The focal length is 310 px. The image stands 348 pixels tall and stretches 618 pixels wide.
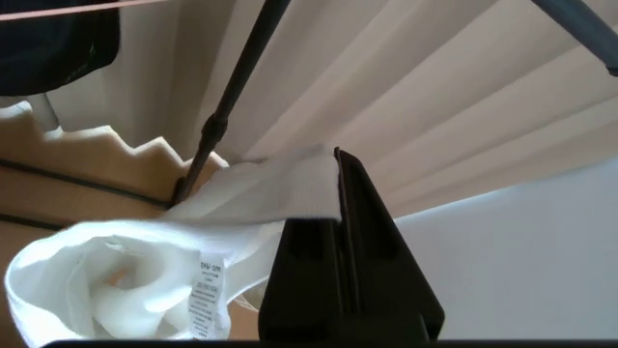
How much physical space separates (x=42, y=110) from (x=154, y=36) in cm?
52.9

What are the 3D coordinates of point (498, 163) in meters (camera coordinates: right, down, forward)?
(0.564, -0.038, 0.925)

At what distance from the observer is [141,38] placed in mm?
740

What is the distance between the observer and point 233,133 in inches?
44.55

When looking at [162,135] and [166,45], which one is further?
[162,135]

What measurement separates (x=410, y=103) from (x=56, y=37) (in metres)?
0.714

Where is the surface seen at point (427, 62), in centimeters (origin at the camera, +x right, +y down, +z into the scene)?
(25.3, -24.3, 66.4)

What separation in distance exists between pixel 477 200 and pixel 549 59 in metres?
0.631

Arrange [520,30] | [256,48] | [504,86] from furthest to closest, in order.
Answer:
1. [504,86]
2. [520,30]
3. [256,48]

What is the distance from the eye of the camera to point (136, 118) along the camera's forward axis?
1052 mm

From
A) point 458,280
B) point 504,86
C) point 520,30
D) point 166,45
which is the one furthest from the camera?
point 458,280

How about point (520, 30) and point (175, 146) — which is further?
point (175, 146)

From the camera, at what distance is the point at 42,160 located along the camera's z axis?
3.562 ft

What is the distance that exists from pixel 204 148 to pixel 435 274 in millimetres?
1051

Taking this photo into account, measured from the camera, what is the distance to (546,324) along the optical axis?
2.780 feet

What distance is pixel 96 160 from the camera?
1.165 m

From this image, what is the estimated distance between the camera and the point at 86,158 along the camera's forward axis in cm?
115.2

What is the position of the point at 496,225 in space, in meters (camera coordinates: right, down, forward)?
(0.629, 0.163, 1.041)

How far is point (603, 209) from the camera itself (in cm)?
79.3

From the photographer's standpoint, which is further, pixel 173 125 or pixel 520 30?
pixel 173 125

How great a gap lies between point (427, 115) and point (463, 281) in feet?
2.134

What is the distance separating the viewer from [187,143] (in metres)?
1.156

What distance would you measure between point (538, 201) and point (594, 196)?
0.135 metres
